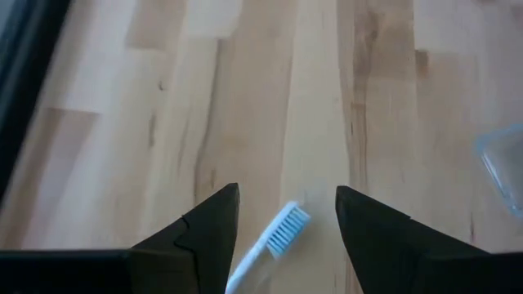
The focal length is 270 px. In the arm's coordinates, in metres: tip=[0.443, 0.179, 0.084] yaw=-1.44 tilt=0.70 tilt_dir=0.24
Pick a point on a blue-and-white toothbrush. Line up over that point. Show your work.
Blue-and-white toothbrush: pixel (280, 233)
Going straight down, the gripper lands at: (288, 209)
Gap right in the image ≈ -0.005 m
Gap up in the image ≈ -0.014 m
Image right, in the arm's axes = (cos(yaw), sin(yaw)) = (cos(-1.44), sin(-1.44)) = (0.130, -0.991)
Image up, in the arm's axes = (-sin(yaw), cos(yaw)) = (0.991, 0.130)
Move = gap right × image right + gap up × image up = -0.005 × (0.130, -0.991) + (-0.014) × (0.991, 0.130) = (-0.015, 0.003) m
Goal = tip + move = (0.443, 0.179) + (-0.015, 0.003) = (0.428, 0.182) m
Distance to move = √((-0.015)² + 0.003²) = 0.015 m
Already lined up (within 0.02 m)? 0.015 < 0.02, so yes
